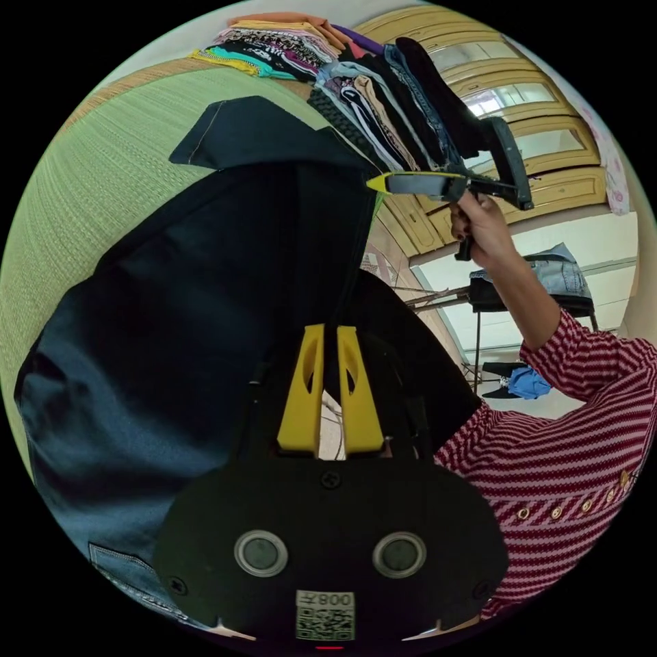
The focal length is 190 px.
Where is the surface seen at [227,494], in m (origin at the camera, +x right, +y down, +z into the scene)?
(-0.031, 0.047, 0.040)

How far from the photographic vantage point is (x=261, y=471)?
0.156 feet

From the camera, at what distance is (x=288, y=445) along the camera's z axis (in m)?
0.062

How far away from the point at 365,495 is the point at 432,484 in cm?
2.1

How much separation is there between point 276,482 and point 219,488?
1.9 cm

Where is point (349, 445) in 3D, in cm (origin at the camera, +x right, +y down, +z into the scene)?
(0.6, 4.0, 6.3)

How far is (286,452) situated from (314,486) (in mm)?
20

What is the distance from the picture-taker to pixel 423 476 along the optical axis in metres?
0.045

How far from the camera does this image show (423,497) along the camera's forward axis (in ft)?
0.132

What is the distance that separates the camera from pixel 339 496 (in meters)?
0.043

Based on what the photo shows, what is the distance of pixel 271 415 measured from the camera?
7.1cm

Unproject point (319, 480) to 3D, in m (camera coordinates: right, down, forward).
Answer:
(-0.004, 0.042, 0.047)

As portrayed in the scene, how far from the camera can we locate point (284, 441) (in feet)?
0.207

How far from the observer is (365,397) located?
79mm

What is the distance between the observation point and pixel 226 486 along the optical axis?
1.65 inches

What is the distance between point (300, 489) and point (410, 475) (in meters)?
0.033
